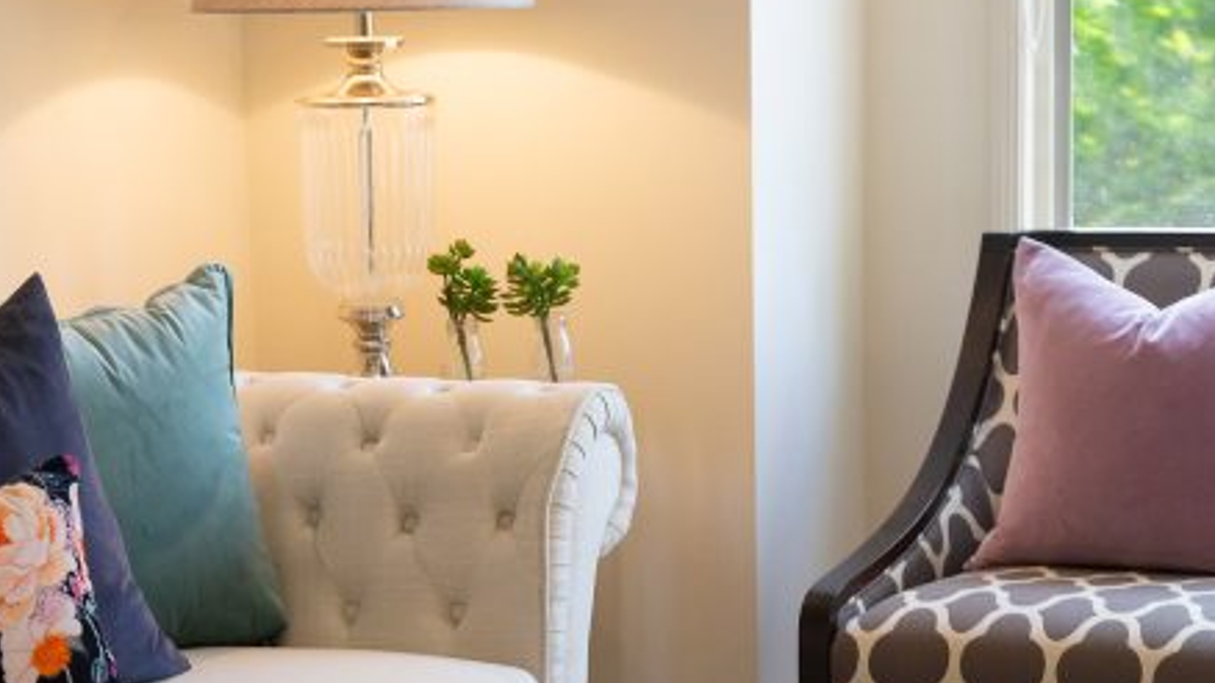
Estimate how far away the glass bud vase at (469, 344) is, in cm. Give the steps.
Edge pixels: (464, 315), (475, 380)
Physical size ≈ 10.0 cm
Apparent size = √((475 - 464)² + (380 - 315)²) = 66 px
Focal length ≈ 2670 px
Distance = focal length × physical size / apparent size = 2670 × 10.0 / 66 = 404.5 cm
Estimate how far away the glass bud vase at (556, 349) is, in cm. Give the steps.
Edge pixels: (549, 311), (564, 382)
Physical size ≈ 10.8 cm
Apparent size = √((564 - 549)² + (382 - 311)²) = 73 px
Distance = focal length × physical size / apparent size = 2670 × 10.8 / 73 = 395.0 cm
